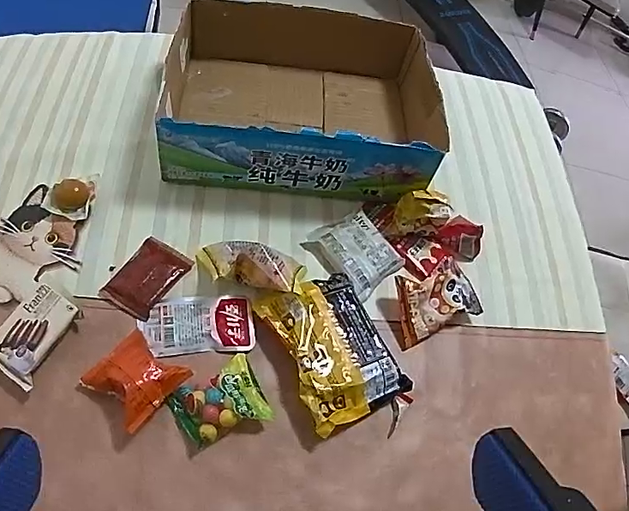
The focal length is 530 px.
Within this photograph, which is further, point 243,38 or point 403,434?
point 243,38

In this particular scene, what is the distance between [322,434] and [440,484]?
0.478 feet

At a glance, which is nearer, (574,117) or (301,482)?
(301,482)

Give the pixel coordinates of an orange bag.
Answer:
(130, 376)

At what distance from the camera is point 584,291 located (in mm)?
689

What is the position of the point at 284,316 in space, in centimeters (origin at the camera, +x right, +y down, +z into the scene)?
(-3.1, 6.5, 55.7)

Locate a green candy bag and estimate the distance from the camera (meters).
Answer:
(229, 403), 0.494 meters

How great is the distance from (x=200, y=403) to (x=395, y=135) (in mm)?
458

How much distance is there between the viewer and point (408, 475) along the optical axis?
0.516m

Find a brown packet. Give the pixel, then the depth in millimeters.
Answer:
(146, 276), 569 millimeters

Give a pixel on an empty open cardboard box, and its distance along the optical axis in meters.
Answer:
[303,93], 0.742 meters

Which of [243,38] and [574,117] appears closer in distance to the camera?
[243,38]

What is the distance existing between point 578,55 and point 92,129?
2458mm

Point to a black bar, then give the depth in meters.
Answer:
(359,334), 0.558 meters

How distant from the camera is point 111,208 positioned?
1.982ft

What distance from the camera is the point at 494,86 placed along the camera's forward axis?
865 millimetres

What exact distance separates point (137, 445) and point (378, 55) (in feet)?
2.017

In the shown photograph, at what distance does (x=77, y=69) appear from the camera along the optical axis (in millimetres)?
711

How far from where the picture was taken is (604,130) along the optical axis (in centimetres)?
201.1

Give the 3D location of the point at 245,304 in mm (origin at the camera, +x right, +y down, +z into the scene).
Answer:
(-76, 54, 576)

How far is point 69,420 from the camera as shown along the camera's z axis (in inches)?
18.68

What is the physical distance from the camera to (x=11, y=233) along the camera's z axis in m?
0.563

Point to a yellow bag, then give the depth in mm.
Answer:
(317, 360), 527 mm
